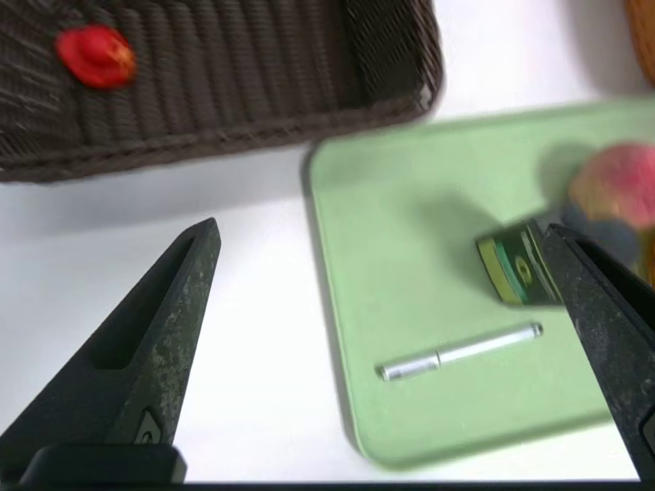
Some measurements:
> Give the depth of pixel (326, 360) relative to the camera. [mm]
347 millimetres
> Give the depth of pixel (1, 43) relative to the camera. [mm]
299 millimetres
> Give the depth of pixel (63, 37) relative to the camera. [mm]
328 millimetres
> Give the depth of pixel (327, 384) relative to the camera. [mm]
344 millimetres
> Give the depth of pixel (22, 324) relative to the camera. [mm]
339 millimetres
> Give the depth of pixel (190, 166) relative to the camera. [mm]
365 millimetres
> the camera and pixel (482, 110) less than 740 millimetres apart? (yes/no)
Yes
